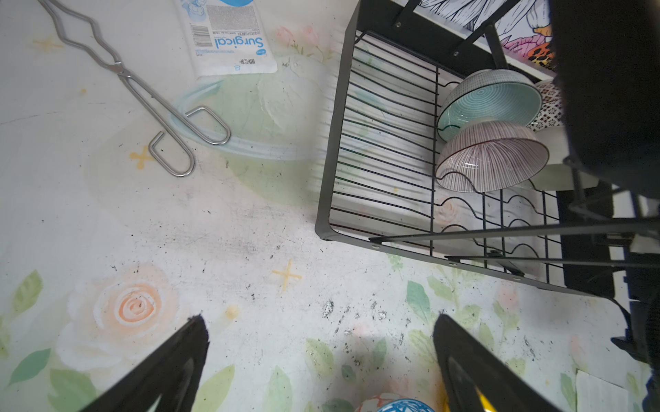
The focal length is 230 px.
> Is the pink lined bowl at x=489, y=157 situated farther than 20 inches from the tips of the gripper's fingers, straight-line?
No.
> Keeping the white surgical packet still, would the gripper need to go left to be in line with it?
Yes.
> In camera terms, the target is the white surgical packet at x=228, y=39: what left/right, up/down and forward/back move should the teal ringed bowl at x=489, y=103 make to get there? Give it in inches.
Left 13.6 inches, up 2.2 inches and back 1.7 inches.
